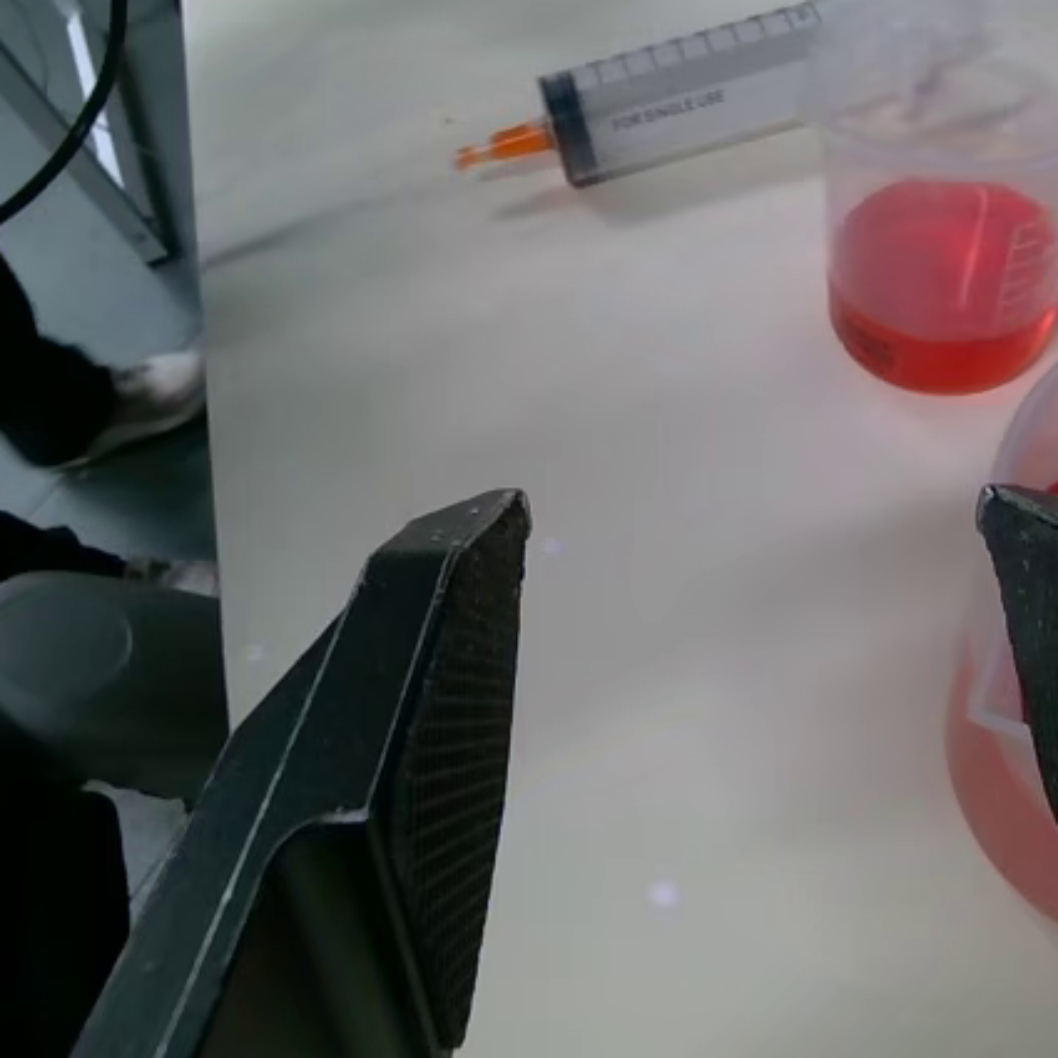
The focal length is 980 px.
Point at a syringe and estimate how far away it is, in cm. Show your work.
Position in the image: (680, 98)
Edges: (638, 51), (669, 161)
Apparent size = √((669 − 638)² + (161 − 51)²) = 114 px
Real size ≈ 3.7 cm
Distance = focal length × real size ÷ apparent size = 980 × 3.7 ÷ 114 = 31.8 cm
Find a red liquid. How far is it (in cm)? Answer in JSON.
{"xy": [914, 322], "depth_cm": 26.2}
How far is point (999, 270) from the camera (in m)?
0.243
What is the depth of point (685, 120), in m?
0.329
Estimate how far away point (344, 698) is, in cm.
6.4
